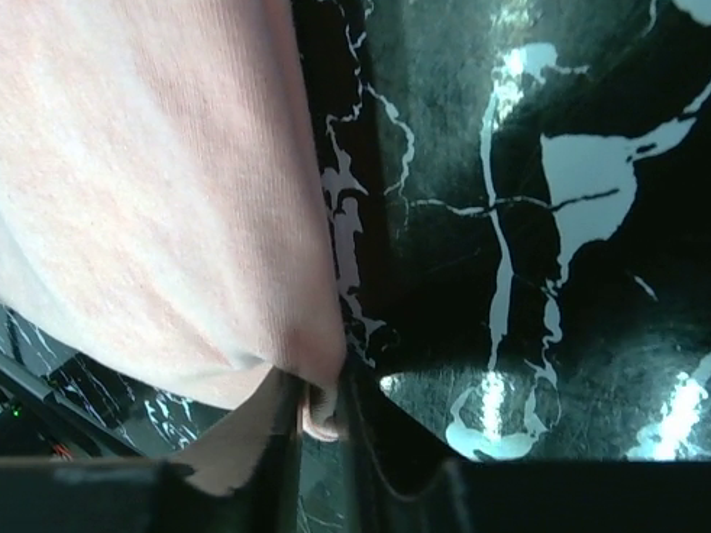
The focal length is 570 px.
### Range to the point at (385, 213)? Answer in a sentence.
It's roughly 11 centimetres from the lens.

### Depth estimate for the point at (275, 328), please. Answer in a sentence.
The point at (275, 328) sits about 12 centimetres away.

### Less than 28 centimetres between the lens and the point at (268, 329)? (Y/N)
Y

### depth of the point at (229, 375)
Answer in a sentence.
It's 14 centimetres away.

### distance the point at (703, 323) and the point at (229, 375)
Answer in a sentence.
The distance is about 10 centimetres.

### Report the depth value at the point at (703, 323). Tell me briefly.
Depth: 9 centimetres.

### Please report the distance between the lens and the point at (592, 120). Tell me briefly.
8 centimetres from the camera.

